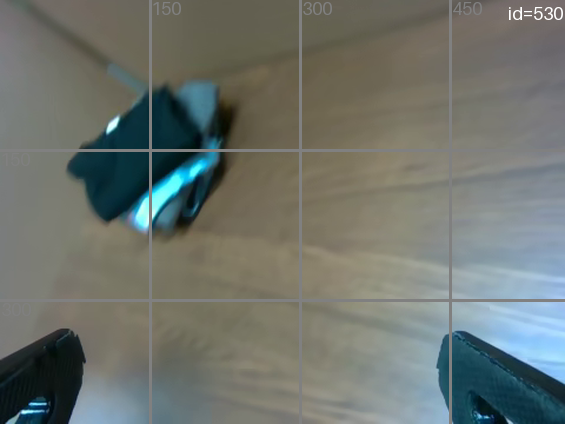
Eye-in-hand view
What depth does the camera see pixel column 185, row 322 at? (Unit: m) 0.593
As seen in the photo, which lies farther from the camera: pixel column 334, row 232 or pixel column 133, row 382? pixel column 133, row 382
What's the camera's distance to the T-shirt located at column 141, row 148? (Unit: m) 0.634
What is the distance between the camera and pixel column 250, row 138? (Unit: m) 0.702
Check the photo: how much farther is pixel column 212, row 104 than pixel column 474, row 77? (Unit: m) 0.206
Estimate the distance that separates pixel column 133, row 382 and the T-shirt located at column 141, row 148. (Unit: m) 0.383
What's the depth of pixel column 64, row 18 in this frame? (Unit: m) 0.825
